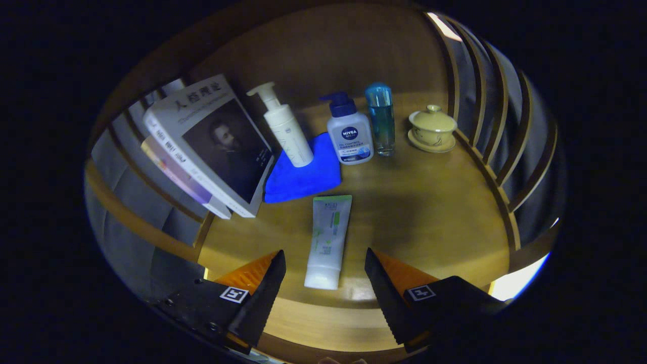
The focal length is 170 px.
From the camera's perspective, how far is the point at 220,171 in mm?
205

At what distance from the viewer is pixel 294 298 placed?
6.58 inches

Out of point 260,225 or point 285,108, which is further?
point 260,225

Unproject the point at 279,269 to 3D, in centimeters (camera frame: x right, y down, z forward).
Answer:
(-4.2, 8.0, 12.3)

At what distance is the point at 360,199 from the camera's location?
235 millimetres

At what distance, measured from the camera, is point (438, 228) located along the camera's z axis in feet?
0.557

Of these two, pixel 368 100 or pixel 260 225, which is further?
pixel 260 225

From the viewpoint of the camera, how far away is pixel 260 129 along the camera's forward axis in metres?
0.321

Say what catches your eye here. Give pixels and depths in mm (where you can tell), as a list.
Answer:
- blue cloth (308, 177): 264 mm
- white pump bottle (289, 132): 242 mm
- stacked books (212, 146): 189 mm
- white tube (327, 241): 196 mm
- clear blue bottle (382, 121)
- blue-capped pump bottle (350, 136): 229 mm

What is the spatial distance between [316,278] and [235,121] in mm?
300

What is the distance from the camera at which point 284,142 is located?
256 millimetres

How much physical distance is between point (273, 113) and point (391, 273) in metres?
0.261

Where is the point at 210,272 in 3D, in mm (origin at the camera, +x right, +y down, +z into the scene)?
(-228, 186, 219)

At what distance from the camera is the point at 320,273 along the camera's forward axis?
0.166 metres

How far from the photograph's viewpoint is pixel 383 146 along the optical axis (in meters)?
0.257

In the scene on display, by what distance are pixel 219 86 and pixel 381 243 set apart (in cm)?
37.2

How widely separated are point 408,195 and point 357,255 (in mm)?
116

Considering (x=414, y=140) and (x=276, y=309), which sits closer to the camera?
(x=276, y=309)
